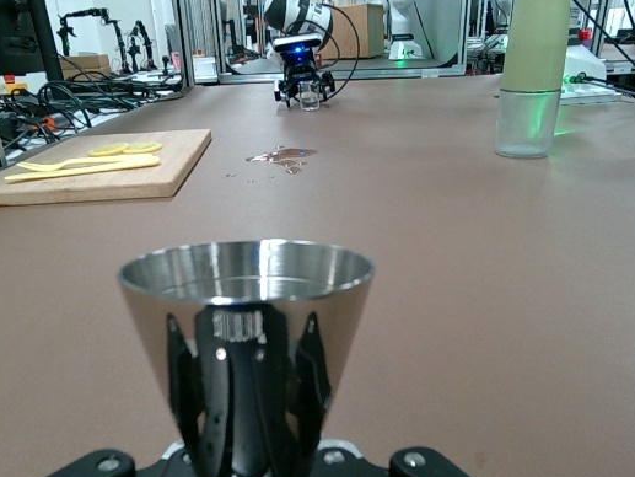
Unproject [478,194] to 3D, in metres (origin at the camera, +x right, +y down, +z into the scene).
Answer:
(0.166, -0.045, 0.499)

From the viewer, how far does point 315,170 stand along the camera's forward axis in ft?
1.986

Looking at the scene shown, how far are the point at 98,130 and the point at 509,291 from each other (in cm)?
88.2

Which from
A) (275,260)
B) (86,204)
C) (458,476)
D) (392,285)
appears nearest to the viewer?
(458,476)

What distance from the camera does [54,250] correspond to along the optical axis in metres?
0.393

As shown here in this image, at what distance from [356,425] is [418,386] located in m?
0.040

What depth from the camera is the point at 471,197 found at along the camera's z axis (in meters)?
0.491

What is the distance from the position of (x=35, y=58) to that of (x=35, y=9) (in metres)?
0.145

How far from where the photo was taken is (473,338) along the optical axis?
0.268m

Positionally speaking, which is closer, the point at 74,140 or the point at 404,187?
the point at 404,187

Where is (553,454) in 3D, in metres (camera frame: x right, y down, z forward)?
(0.095, 0.087, 0.194)

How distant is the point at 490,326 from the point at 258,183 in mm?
347

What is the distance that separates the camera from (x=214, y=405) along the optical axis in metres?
0.080

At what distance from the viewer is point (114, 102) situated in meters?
1.278

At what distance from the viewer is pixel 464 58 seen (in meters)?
2.356

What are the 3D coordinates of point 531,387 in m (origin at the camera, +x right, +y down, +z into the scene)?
(0.102, 0.071, 0.230)

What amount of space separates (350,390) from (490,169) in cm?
43.5

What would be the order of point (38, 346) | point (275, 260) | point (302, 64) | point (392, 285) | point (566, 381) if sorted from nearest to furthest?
point (275, 260), point (566, 381), point (38, 346), point (392, 285), point (302, 64)

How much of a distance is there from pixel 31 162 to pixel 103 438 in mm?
543

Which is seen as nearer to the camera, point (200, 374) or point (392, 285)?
point (200, 374)

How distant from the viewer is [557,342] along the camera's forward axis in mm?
263

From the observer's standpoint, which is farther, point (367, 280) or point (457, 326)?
point (457, 326)

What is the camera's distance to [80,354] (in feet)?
0.851
